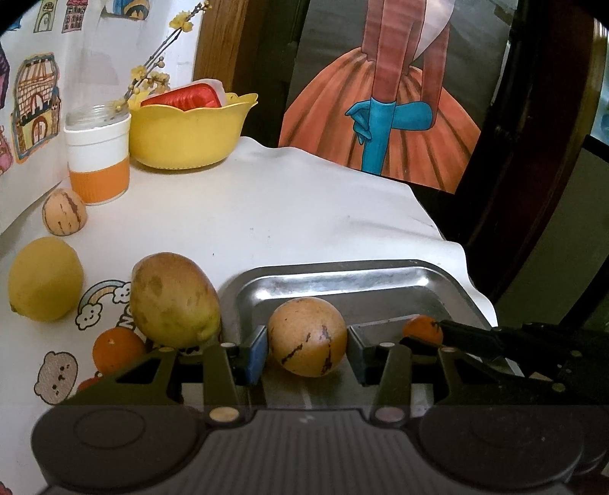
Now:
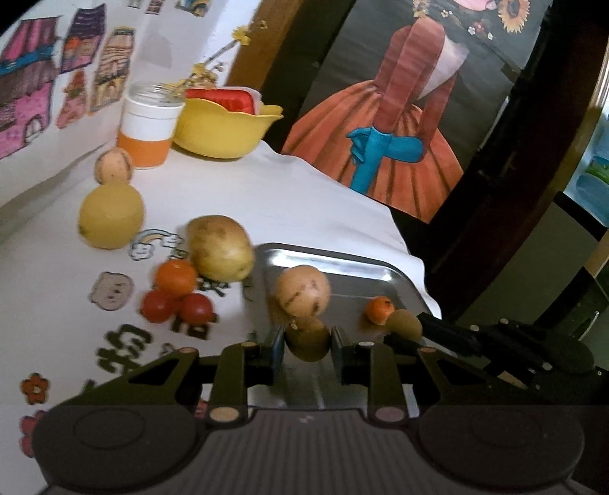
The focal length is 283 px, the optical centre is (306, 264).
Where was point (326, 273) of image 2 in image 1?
[338, 296]
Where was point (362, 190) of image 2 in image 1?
[375, 170]
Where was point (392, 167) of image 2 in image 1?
[404, 139]
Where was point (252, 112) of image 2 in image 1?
[217, 106]
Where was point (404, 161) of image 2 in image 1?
[415, 130]
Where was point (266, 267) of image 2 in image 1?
[251, 307]
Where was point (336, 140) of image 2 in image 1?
[336, 121]
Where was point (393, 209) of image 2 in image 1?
[414, 186]
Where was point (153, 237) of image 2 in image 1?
[103, 292]
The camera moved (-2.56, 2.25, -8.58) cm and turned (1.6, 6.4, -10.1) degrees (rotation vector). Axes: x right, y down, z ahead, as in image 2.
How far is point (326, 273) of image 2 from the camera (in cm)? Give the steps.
Match in image 1: (338, 296)
Lens distortion: small
With the camera's turn undone = (338, 296) rotated by (-1.6, -6.4, 10.1) degrees = (300, 306)
Disparity in y = 306 - 273 = 33 px
Pixels from centre = 306 - 264 = 42 px
Depth = (focal length * move down - pixels from centre * move ahead) / disparity = (283 * 2.25 - 42 * (-8.58)) / 33 = (636.75 - (-360.36)) / 33 = 997.11 / 33 = 30.2 cm
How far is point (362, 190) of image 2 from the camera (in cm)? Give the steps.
Match in image 1: (375, 170)
Lens distortion: small
With the camera's turn undone = (375, 170) rotated by (-1.6, -6.4, 10.1) degrees = (356, 191)
Disparity in x = 356 - 362 = -6 px, too small to triangulate
Depth: about 88.1 cm
